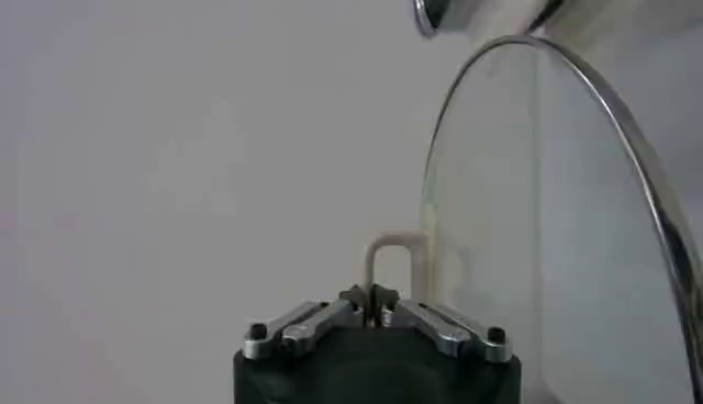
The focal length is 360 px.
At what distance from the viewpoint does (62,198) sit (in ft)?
1.784

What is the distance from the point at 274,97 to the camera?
54.6cm

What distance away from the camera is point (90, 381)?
1.799 ft

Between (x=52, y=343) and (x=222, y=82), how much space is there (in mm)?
472

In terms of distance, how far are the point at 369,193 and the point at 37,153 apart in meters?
0.504

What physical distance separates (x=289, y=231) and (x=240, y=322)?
0.158 meters

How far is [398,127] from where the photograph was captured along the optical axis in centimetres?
55.1

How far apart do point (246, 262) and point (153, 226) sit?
151 mm

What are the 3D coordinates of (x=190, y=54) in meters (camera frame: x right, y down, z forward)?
(-0.239, -0.223, 0.542)

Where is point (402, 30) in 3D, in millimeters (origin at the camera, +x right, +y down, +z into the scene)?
(81, -261, 548)

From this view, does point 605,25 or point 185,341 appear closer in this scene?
point 605,25

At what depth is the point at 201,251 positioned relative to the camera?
0.547m

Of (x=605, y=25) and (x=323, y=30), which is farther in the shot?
(x=323, y=30)

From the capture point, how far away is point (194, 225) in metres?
0.547

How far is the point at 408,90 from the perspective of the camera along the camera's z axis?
550mm

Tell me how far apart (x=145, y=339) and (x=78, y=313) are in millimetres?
109

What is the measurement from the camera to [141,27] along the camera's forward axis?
54.1cm

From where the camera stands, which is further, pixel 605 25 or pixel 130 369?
pixel 130 369

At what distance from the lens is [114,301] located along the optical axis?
1.793ft

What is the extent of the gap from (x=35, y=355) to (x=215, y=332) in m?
0.274

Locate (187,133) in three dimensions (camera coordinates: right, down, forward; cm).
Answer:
(-24.4, -10.4, 54.5)
